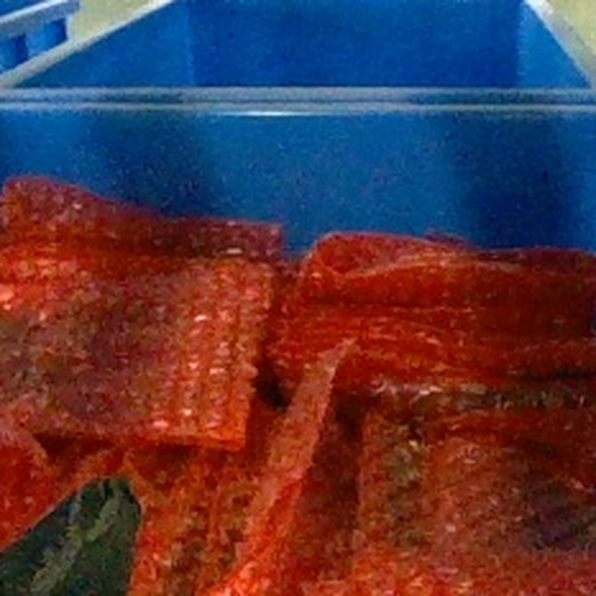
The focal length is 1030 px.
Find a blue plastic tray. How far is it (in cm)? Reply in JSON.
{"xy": [205, 47], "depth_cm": 94.8}
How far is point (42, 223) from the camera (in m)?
0.47
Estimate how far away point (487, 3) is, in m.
0.94
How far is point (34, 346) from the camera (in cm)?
40.7
